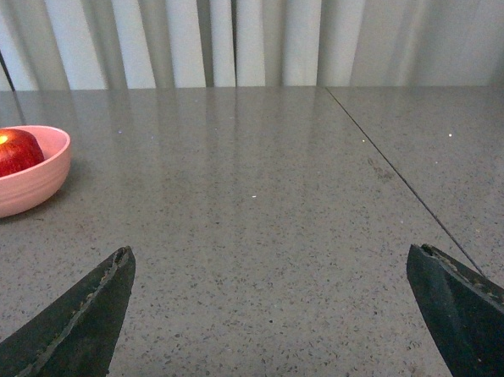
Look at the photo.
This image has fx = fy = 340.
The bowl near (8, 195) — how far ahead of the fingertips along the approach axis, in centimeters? 15.9cm
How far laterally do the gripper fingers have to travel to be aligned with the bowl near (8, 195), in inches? left 7.8in
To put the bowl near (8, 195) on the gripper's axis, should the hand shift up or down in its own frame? down
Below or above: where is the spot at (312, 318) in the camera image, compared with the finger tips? below
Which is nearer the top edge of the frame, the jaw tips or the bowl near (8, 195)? the bowl near (8, 195)
